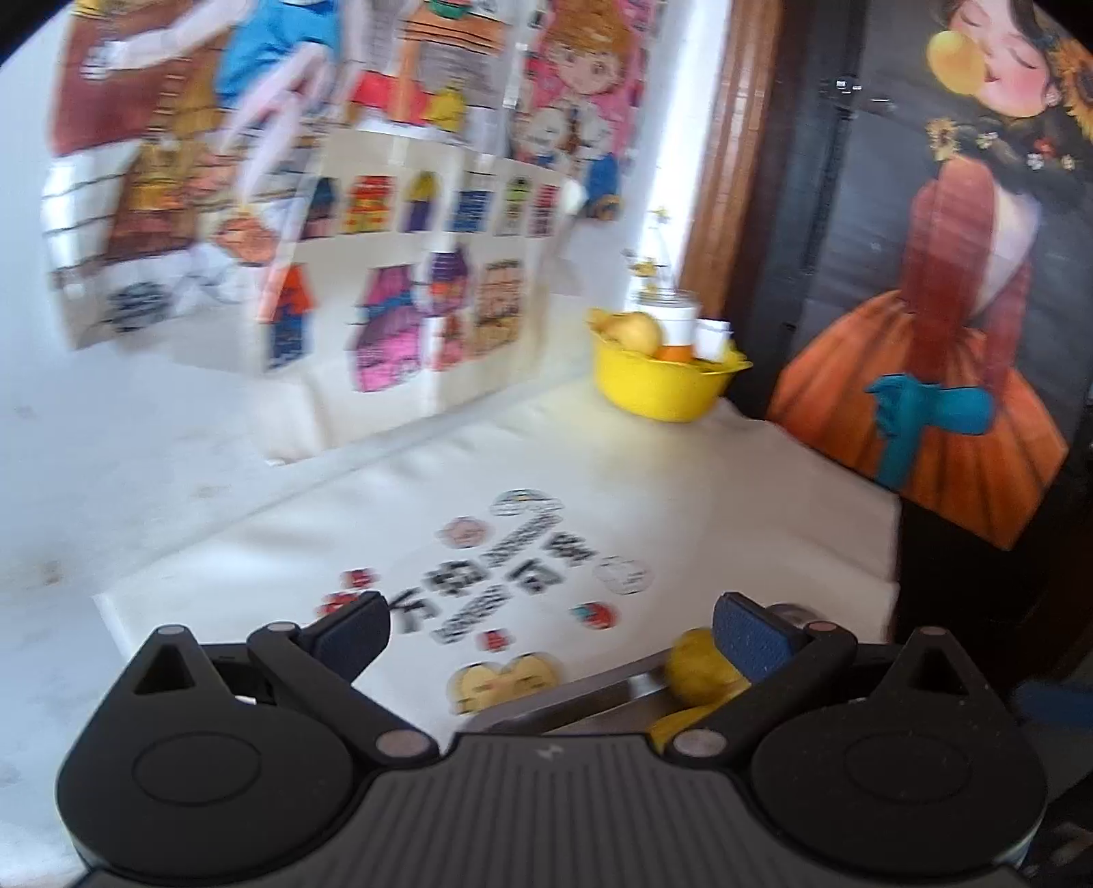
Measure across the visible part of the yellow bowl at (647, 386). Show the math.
Real span ≈ 16.9 cm
Edges: (594, 365), (726, 389)
Span in pixels = √((726 − 594)² + (389 − 365)²) = 134 px
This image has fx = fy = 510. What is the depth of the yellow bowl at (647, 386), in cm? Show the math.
Distance = focal length × real span ÷ span in pixels = 510 × 16.9 ÷ 134 = 64.3 cm
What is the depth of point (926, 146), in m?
0.528
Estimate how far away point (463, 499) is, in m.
0.441
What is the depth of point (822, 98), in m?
0.597
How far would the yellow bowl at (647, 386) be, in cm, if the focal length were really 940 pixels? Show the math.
Distance = focal length × real span ÷ span in pixels = 940 × 16.9 ÷ 134 = 118.6 cm
